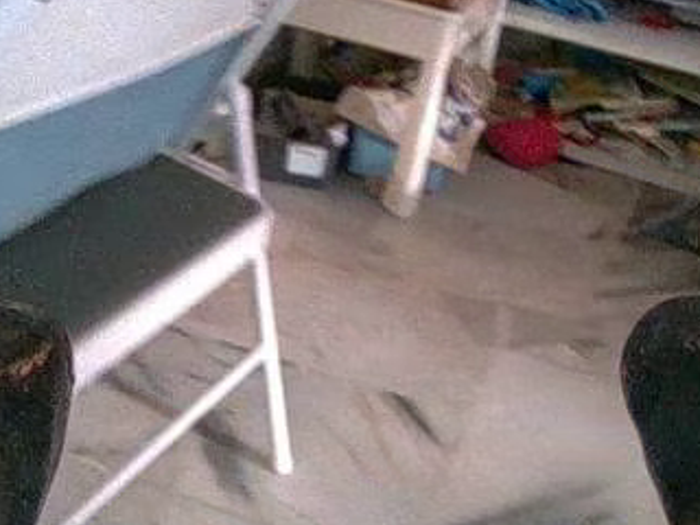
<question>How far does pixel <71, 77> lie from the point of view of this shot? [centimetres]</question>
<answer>60 cm</answer>
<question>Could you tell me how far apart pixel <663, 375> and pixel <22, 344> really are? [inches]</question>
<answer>3 in</answer>
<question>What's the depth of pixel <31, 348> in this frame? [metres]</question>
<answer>0.09 m</answer>
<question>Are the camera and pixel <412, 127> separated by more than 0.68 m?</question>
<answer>yep</answer>
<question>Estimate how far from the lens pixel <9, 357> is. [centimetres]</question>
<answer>8 cm</answer>
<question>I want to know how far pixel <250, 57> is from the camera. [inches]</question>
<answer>36 in</answer>
